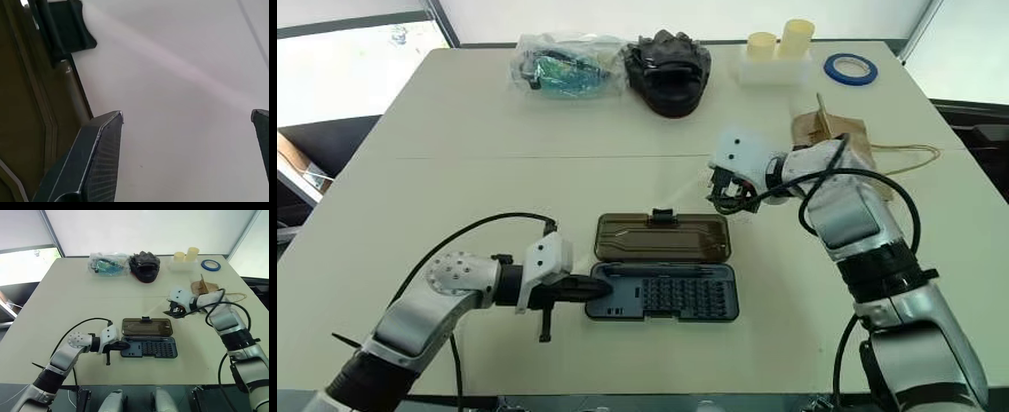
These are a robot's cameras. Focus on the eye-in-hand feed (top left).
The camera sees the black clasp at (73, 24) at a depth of 170 millimeters.
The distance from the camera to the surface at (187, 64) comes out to 194 millimeters.
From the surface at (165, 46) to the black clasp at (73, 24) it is 68 millimeters.
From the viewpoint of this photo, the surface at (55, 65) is 158 millimeters away.
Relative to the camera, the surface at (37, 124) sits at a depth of 142 millimeters.
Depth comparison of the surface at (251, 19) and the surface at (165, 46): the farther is the surface at (251, 19).
